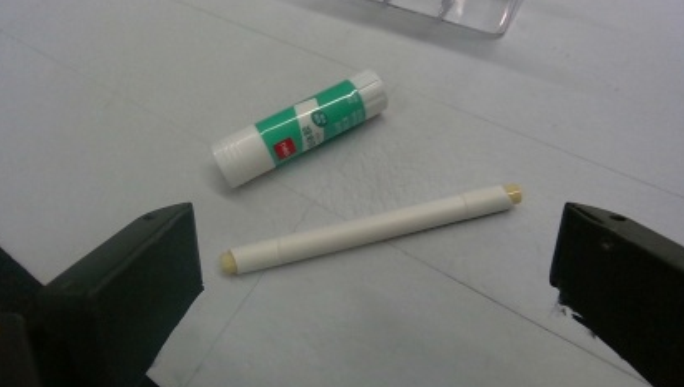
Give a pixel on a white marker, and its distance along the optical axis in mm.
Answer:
[371, 228], 174 mm

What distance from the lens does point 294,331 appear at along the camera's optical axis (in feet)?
0.541

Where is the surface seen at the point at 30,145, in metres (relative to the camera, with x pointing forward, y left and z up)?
(0.229, 0.199, 0.031)

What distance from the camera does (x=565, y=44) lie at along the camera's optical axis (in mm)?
229

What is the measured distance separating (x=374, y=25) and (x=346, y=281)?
0.586 feet

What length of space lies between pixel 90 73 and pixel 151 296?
0.837 feet

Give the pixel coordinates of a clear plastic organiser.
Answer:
[439,10]

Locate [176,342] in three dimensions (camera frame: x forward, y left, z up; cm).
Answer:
(16.7, 7.7, -7.0)

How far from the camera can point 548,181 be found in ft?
0.614

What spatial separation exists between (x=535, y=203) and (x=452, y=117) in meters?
0.066

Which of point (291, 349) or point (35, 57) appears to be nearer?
point (291, 349)

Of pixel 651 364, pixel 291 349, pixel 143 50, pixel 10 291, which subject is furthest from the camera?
pixel 143 50

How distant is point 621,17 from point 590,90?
7.1cm

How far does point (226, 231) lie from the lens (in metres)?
0.190

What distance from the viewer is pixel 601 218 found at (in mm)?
80

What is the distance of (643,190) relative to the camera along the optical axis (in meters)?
0.181

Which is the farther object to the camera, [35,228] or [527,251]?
[35,228]

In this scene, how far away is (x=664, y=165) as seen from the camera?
0.610ft

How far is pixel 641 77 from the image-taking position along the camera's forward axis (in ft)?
0.696
